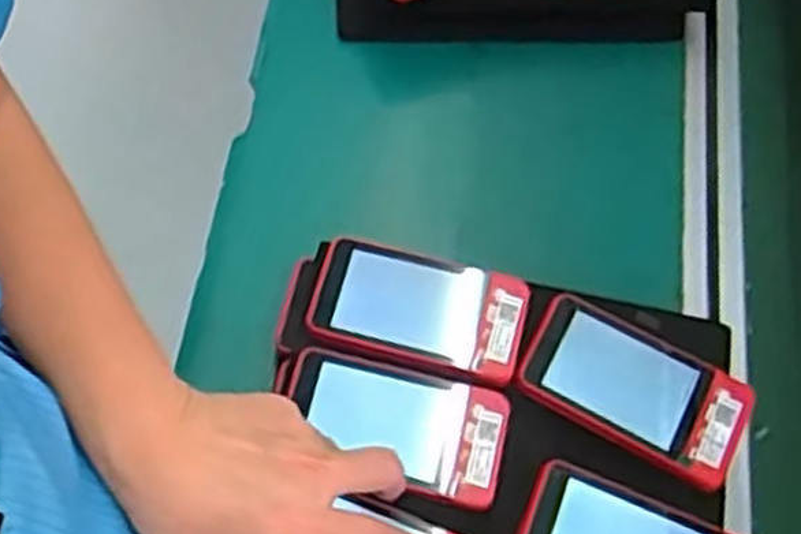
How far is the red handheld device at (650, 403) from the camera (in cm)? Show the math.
Edge pixels: (538, 321), (748, 427)
True span ≈ 13.0 cm
Span in pixels = √((748 - 538)² + (427 - 321)²) = 235 px
Focal length ≈ 1010 px
Depth = focal length · true span / span in pixels = 1010 · 13.0 / 235 = 55.9 cm
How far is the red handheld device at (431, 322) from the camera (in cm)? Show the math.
Edge pixels: (311, 284), (524, 333)
True span ≈ 12.6 cm
Span in pixels = √((524 - 311)² + (333 - 284)²) = 219 px
Depth = focal length · true span / span in pixels = 1010 · 12.6 / 219 = 58.1 cm
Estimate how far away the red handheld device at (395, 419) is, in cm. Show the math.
Edge pixels: (276, 383), (506, 435)
True span ≈ 12.9 cm
Span in pixels = √((506 - 276)² + (435 - 383)²) = 236 px
Depth = focal length · true span / span in pixels = 1010 · 12.9 / 236 = 55.2 cm
